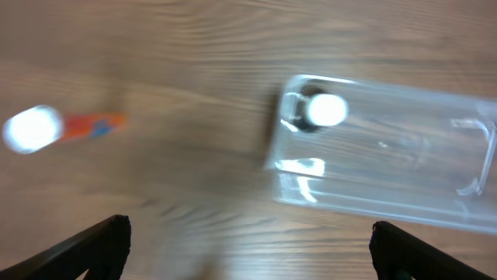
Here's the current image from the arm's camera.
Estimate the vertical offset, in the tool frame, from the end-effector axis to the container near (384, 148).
9.0 cm down.
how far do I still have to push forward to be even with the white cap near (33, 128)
Around 12.6 cm.
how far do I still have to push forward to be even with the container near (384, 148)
Around 23.8 cm.
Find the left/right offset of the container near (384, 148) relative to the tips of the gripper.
18.7 cm to the right.
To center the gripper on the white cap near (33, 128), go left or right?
Left.
